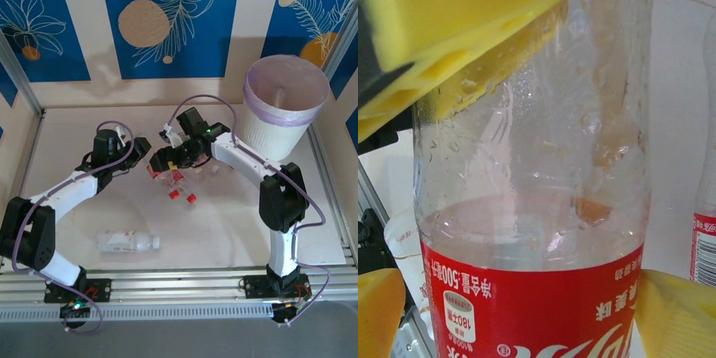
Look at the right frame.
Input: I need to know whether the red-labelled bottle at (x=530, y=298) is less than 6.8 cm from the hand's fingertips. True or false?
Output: True.
